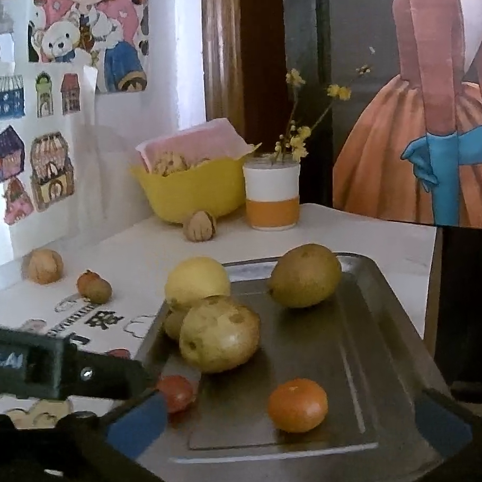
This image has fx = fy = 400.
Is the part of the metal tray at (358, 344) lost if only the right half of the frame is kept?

no

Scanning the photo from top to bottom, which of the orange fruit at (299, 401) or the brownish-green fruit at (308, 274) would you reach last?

the orange fruit

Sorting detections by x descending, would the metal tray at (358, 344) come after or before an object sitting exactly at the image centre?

before

